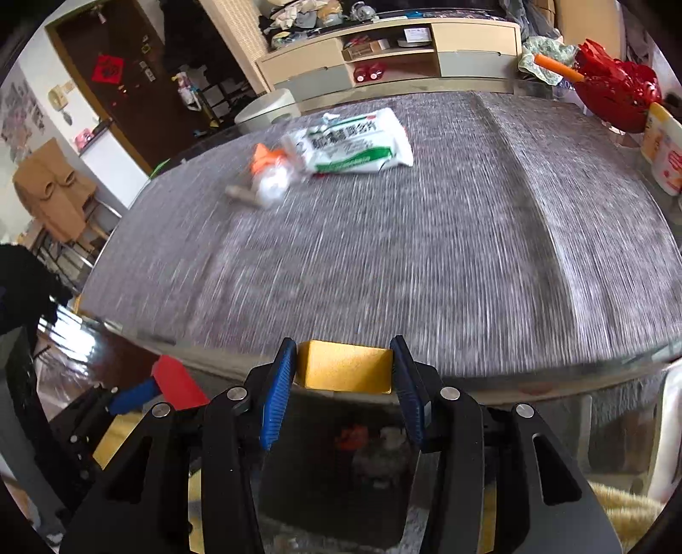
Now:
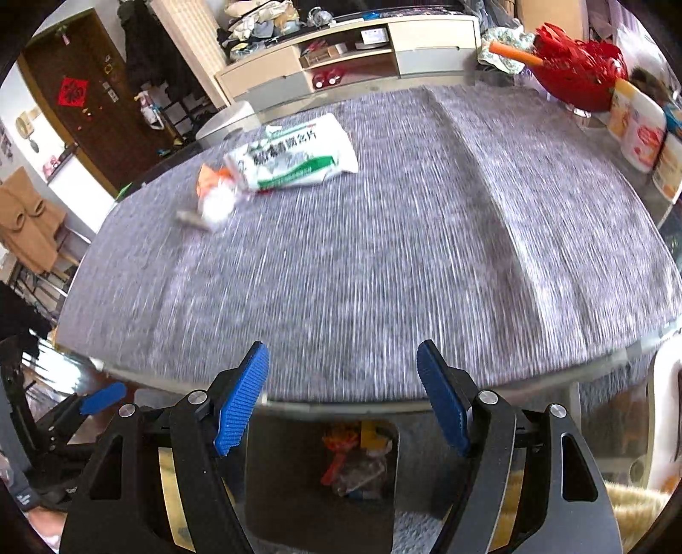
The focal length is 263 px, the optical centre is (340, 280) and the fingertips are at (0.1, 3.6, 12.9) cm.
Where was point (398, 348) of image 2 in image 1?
[450, 329]
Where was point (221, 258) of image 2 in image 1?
[274, 234]
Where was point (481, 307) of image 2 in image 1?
[523, 299]
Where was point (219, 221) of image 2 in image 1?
[274, 198]
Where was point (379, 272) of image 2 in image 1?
[434, 259]
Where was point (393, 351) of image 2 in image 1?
[445, 332]
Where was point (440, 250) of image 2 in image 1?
[489, 245]
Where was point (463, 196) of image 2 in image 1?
[510, 198]
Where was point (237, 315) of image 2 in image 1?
[291, 289]
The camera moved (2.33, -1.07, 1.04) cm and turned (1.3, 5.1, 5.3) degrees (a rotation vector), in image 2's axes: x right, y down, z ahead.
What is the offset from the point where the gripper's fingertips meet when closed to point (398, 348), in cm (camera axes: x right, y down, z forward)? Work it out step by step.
In image 1: (450, 329)
Lens distortion: too large to triangulate
Depth: about 14.2 cm
Right of the camera: about 3.3 cm
Down from the camera: about 3.8 cm
From the fingertips = (right, down, depth) - fingertips = (3.3, 3.8, 14.2) - (0.1, 3.6, 12.9) = (3.2, 0.2, 1.3) cm
Would the fingertips close on that exact spot? maybe
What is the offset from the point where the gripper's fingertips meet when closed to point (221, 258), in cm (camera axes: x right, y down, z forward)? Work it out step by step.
In image 1: (274, 234)
Lens distortion: too large to triangulate
Depth: about 22.6 cm
Right of the camera: about -11.1 cm
Down from the camera: about -2.1 cm
From the fingertips = (right, down, depth) - fingertips = (-11.1, -2.1, 22.6) - (0.1, 3.6, 12.9) = (-11.2, -5.7, 9.7) cm
Would the fingertips close on that exact spot? no
